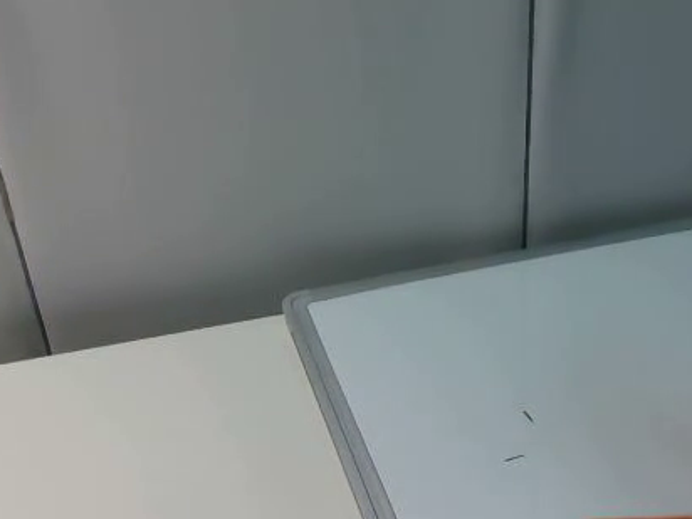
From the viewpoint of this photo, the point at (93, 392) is 72.0 cm away.
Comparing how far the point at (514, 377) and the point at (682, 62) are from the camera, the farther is the point at (682, 62).
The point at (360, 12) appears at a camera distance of 73.6 cm.
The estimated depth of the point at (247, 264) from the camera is 81.6 cm.
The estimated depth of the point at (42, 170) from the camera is 74.5 cm.
